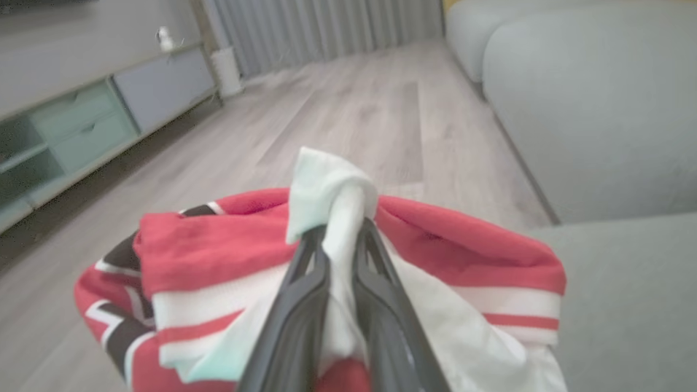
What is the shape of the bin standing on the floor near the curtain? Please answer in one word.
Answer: Cylindrical
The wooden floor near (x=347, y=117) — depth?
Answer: 1.85 m
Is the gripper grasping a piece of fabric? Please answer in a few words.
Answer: Yes, it is.
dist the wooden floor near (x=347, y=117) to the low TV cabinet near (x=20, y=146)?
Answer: 1.44 m
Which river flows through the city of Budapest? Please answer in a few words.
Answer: The Danube River
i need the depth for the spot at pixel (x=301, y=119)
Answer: 2.00 m
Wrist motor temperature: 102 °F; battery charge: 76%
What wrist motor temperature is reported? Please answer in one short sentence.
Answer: The wrist motor temperature is 102 °F.
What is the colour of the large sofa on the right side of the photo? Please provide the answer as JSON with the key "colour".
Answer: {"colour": "grey"}
